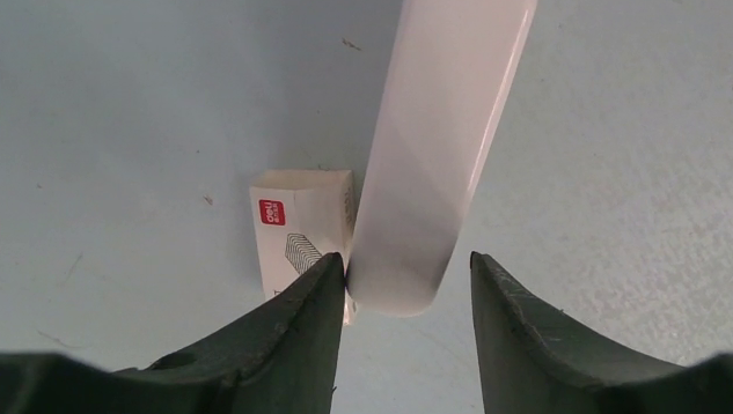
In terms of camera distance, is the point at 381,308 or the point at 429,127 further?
the point at 381,308

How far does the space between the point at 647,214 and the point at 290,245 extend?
12.1 centimetres

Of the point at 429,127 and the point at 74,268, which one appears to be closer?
the point at 429,127

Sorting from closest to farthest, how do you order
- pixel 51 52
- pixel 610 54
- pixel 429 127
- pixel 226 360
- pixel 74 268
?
pixel 226 360
pixel 429 127
pixel 610 54
pixel 51 52
pixel 74 268

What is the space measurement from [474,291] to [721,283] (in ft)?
0.359

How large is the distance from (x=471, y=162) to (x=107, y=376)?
94 millimetres

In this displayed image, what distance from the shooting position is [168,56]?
0.529 feet

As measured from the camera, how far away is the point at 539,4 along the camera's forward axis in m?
0.139

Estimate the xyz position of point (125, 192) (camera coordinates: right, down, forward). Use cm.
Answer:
(-8.5, -0.5, 18.5)

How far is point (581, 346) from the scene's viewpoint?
0.075 metres

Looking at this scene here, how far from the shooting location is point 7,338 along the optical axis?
22.4 cm

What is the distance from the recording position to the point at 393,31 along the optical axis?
0.486 ft

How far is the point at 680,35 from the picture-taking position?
137 mm

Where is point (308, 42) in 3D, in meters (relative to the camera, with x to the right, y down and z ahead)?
(-0.017, -0.050, 0.153)

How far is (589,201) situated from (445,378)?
0.094 m

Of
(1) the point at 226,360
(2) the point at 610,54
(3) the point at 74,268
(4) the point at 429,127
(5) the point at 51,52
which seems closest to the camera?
(1) the point at 226,360

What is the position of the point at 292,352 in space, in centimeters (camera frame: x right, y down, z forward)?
(-1.2, 2.3, 8.2)

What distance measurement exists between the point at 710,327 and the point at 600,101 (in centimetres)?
10.2

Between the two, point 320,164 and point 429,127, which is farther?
point 320,164

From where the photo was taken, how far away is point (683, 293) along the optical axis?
172 millimetres

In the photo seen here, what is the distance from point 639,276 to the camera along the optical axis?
172 millimetres

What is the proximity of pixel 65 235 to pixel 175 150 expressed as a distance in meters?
0.060

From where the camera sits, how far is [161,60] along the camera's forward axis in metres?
0.162
